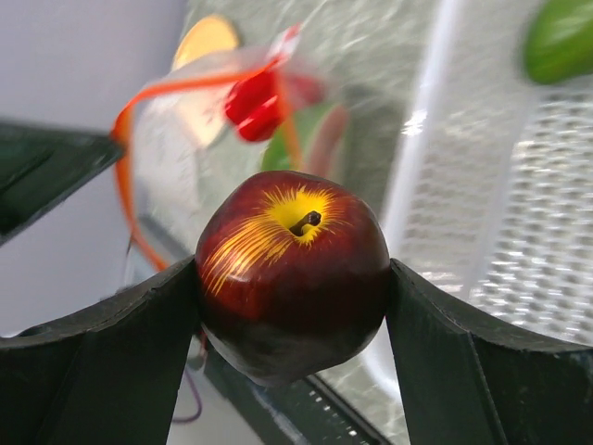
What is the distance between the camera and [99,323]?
0.265ft

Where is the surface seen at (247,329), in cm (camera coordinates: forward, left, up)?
(11.4, 1.8, -3.4)

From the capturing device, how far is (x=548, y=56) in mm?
228

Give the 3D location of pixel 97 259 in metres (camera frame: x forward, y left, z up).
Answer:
(0.745, 0.425, -0.079)

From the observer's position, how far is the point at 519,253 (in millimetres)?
277

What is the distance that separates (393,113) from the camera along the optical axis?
36.0 centimetres

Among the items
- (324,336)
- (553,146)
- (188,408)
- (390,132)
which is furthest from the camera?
(188,408)

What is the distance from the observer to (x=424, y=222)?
0.824 ft

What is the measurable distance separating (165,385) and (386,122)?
0.321 m

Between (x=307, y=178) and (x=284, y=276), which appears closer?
(x=284, y=276)

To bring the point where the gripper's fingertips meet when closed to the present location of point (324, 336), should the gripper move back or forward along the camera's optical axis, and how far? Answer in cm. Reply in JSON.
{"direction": "back", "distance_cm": 3.3}

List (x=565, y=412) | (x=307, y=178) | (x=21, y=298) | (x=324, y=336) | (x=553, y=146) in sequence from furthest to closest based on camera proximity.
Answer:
(x=21, y=298) > (x=553, y=146) > (x=307, y=178) > (x=324, y=336) > (x=565, y=412)

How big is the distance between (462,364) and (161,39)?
75.4 centimetres

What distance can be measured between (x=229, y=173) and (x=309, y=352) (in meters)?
0.456

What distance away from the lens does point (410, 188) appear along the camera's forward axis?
23.5cm

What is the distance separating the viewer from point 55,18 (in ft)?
1.819

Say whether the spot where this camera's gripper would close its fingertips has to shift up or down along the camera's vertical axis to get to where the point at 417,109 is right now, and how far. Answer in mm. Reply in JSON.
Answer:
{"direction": "up", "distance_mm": 89}

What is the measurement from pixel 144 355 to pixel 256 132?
263 mm

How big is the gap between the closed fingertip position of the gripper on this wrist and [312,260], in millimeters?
38

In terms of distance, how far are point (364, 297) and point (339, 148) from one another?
0.237 metres

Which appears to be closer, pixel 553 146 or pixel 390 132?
pixel 553 146

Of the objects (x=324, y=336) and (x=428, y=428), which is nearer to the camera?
(x=428, y=428)

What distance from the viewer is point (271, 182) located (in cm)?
13.5

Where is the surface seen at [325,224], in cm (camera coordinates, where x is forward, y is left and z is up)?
(12.2, -0.7, -0.1)

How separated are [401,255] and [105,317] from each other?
0.647 ft

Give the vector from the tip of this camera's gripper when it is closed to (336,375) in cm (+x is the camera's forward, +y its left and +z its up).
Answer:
(25.5, -4.2, -15.4)

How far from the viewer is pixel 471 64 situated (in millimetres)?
230
